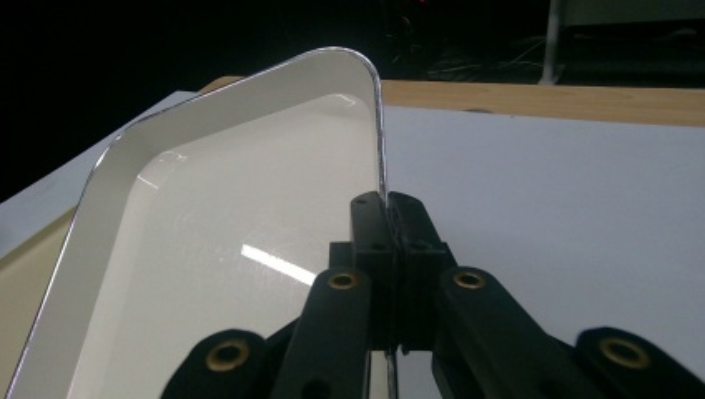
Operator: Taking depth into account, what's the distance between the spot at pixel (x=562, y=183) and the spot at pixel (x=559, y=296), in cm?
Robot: 10.3 cm.
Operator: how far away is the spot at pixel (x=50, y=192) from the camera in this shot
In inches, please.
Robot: 19.7 in.
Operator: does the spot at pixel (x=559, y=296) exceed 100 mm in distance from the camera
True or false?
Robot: True.
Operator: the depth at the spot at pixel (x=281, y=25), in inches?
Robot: 57.5 in.
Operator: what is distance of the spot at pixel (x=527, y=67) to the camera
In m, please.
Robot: 1.659 m.
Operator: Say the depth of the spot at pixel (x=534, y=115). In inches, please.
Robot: 15.1 in.
